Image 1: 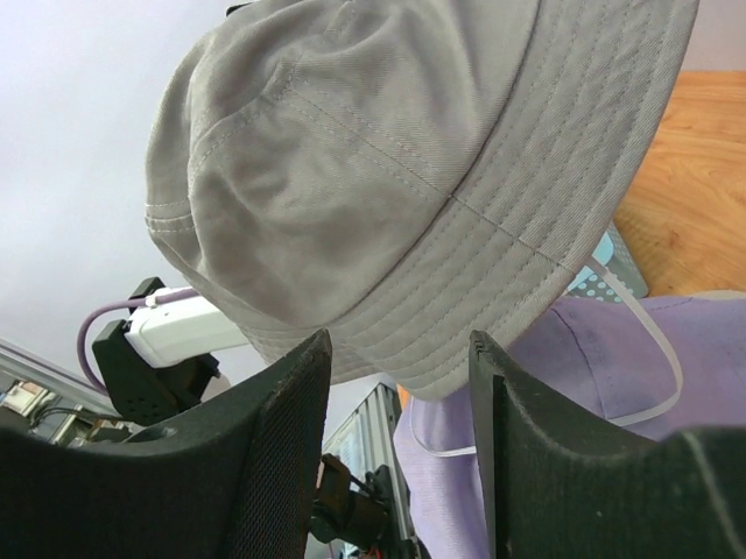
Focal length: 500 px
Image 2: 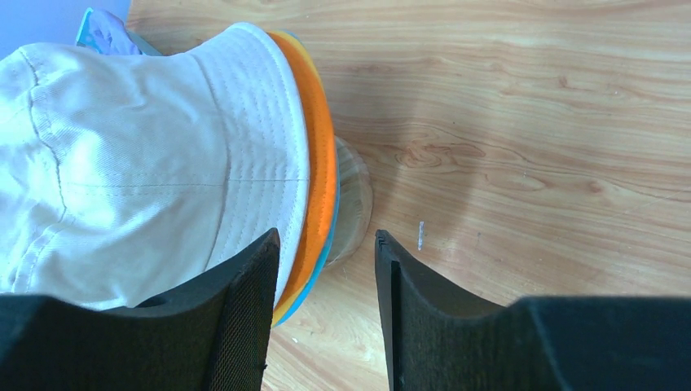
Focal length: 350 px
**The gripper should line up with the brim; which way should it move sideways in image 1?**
right

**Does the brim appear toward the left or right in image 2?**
left

